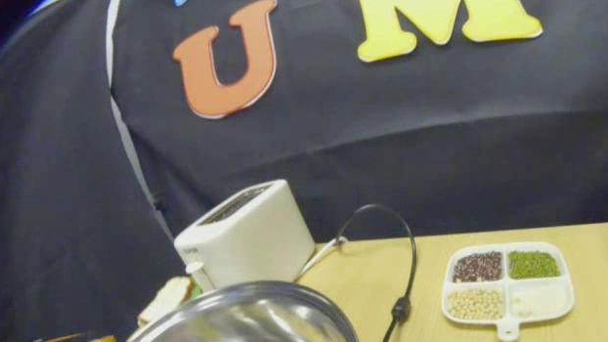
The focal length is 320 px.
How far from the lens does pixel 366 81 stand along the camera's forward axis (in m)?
0.611

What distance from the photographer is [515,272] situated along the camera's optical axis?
306 millimetres

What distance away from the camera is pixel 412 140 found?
0.592 meters

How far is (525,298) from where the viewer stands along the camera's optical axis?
256 millimetres

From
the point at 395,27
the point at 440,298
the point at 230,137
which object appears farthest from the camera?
the point at 230,137

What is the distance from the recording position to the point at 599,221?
42.1 centimetres

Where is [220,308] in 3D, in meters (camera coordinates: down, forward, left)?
(0.158, 0.306, 0.100)

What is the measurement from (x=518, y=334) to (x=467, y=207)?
1.245ft

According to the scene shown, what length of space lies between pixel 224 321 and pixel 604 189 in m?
0.694

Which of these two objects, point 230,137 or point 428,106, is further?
point 230,137

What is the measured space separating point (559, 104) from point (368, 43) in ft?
1.280

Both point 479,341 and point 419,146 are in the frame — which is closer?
point 479,341

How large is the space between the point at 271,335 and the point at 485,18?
0.666 meters

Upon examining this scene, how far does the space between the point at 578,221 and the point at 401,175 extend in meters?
0.392

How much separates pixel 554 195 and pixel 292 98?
58.7 centimetres

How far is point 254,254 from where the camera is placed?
441 millimetres

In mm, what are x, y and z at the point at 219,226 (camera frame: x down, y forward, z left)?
(77, 414, 117)

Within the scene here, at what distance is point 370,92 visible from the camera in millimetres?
611

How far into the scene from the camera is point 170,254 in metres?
0.911

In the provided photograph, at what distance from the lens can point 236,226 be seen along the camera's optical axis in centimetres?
42.6

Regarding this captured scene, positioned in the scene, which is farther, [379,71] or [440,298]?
[379,71]

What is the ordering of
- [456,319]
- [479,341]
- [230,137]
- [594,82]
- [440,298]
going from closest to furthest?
[479,341]
[456,319]
[440,298]
[594,82]
[230,137]

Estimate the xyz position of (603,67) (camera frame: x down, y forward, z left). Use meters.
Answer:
(-0.273, 0.360, -0.502)
